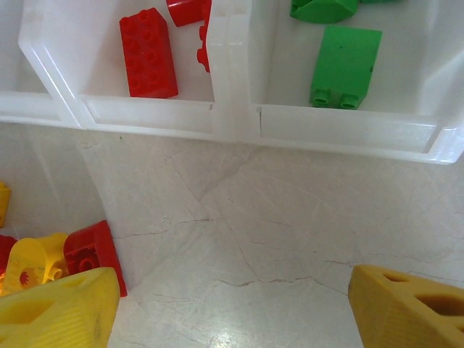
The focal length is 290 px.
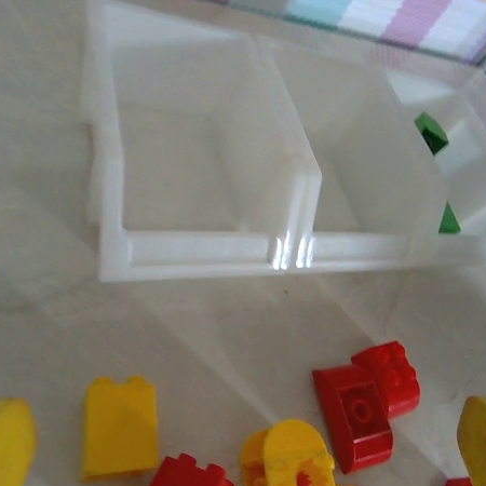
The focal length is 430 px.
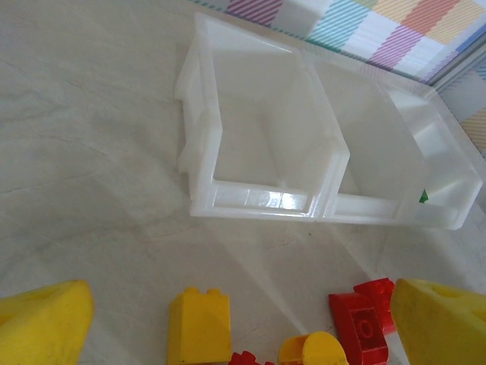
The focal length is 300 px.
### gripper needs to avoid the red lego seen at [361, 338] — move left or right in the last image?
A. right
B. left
B

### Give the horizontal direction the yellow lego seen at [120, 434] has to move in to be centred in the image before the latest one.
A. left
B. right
B

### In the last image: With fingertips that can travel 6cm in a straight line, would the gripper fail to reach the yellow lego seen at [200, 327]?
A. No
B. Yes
B

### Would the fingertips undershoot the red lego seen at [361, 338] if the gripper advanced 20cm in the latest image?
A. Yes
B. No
B

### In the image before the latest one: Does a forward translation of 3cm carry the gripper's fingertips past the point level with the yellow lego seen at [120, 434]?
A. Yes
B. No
B

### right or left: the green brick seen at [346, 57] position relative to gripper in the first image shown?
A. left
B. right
B

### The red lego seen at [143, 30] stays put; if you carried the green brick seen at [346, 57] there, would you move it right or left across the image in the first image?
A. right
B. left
B

